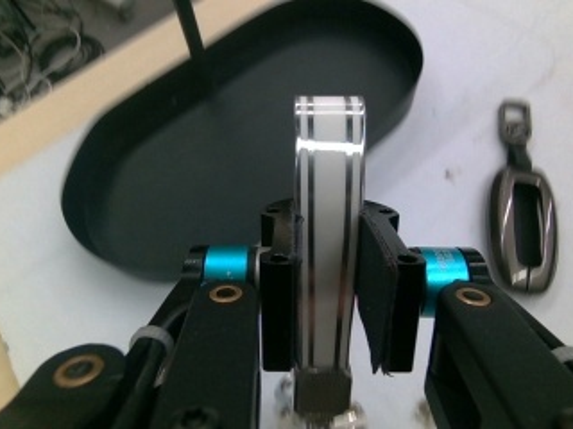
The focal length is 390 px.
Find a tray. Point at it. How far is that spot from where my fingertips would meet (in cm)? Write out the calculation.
Where the fingertips would meet: at (321, 240), depth ≈ 11.4 cm
Tray: at (181, 167), depth ≈ 29.8 cm
Forward = object depth - fingertip depth = 29.8 - 11.4 = 18.4 cm
Right of the fingertips ≈ -9.1 cm
Down from the fingertips ≈ -4.4 cm
Total distance = sqrt(forward^2 + right^2 + down^2) = sqrt(18.4^2 + (-9.1)^2 + (-4.4)^2) = 21.0 cm
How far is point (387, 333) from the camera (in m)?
0.08
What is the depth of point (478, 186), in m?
0.27
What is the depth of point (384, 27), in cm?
33.4
